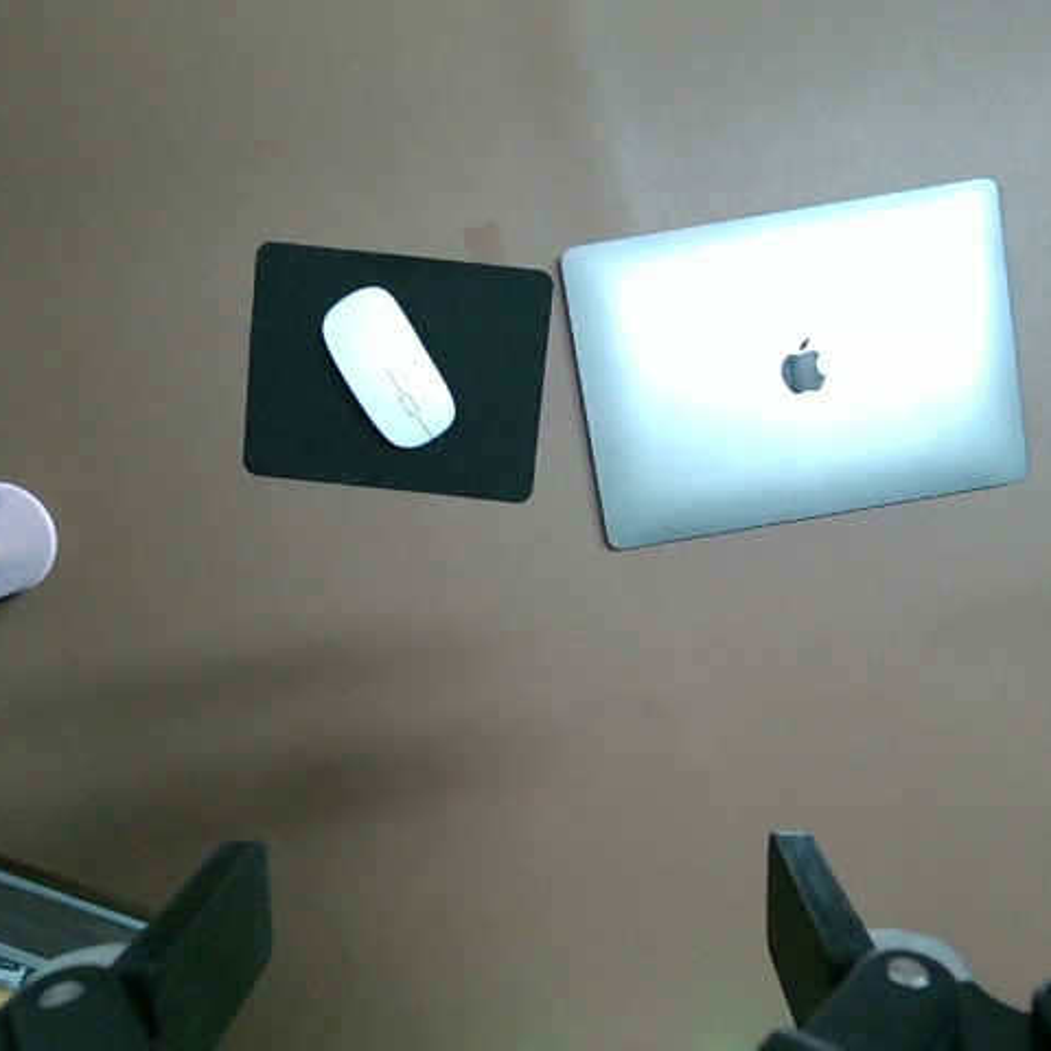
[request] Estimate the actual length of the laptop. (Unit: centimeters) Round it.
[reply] My estimate is 30 centimetres.
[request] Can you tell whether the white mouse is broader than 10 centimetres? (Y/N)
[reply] N.
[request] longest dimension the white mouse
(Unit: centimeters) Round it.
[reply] Probably 11 centimetres.
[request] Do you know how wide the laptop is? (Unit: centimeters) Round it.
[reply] roughly 21 centimetres
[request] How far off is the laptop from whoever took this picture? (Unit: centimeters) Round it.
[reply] Approximately 59 centimetres.
